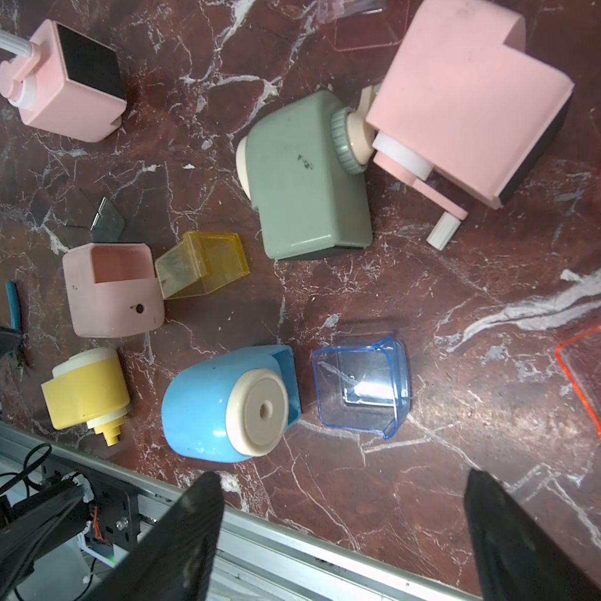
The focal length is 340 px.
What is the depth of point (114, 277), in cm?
30.3
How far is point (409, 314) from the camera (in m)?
0.225
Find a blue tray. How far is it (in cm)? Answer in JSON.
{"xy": [361, 388], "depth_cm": 24.6}
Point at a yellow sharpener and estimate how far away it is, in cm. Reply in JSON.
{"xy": [85, 389], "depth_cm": 33.9}
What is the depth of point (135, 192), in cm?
33.8
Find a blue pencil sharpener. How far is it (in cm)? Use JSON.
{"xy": [219, 403], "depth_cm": 19.8}
